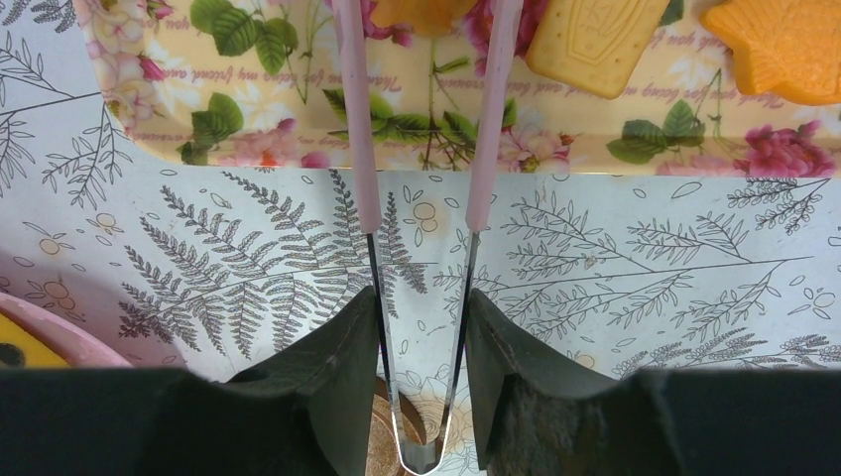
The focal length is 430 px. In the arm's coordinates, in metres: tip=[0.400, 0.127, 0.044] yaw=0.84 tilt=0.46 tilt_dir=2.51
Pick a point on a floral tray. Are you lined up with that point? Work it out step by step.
Floral tray: at (217, 68)
Spot straight below the gripper: (427, 249)
Error right in the image ≈ -0.075 m
Error up in the image ≈ 0.073 m
Image right, in the arm's axes = (cos(yaw), sin(yaw)) = (cos(0.84), sin(0.84)) = (0.667, 0.745)
Image up, in the arm's axes = (-sin(yaw), cos(yaw)) = (-0.745, 0.667)
Move = error right * image right + error up * image up = -0.075 * (0.667, 0.745) + 0.073 * (-0.745, 0.667) = (-0.104, -0.007) m
New position = tip + move = (0.400, 0.127) + (-0.104, -0.007) = (0.296, 0.120) m
Length of the move = sqrt((-0.104)^2 + (-0.007)^2) = 0.104 m
Lined up (within 0.02 m)? 0.104 >= 0.02, so no
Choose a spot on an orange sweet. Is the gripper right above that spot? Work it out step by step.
Orange sweet: at (780, 34)
Spot straight below the gripper: (427, 249)
Error right in the image ≈ 0.108 m
Error up in the image ≈ 0.082 m
Image right, in the arm's axes = (cos(yaw), sin(yaw)) = (cos(0.84), sin(0.84)) = (0.667, 0.745)
Image up, in the arm's axes = (-sin(yaw), cos(yaw)) = (-0.745, 0.667)
Move = error right * image right + error up * image up = 0.108 * (0.667, 0.745) + 0.082 * (-0.745, 0.667) = (0.011, 0.135) m
New position = tip + move = (0.400, 0.127) + (0.011, 0.135) = (0.411, 0.262) m
Length of the move = sqrt(0.011^2 + 0.135^2) = 0.135 m
Lined up (within 0.02 m)? 0.135 >= 0.02, so no
